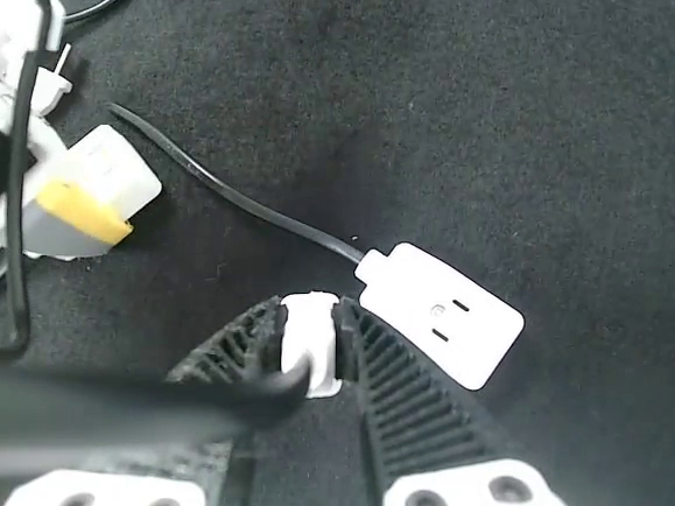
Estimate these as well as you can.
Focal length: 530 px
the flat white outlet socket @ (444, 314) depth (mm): 172
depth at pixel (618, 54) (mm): 198
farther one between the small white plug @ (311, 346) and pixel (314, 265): pixel (314, 265)
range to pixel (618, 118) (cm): 19
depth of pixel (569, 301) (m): 0.19
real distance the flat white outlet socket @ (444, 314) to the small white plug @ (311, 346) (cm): 6
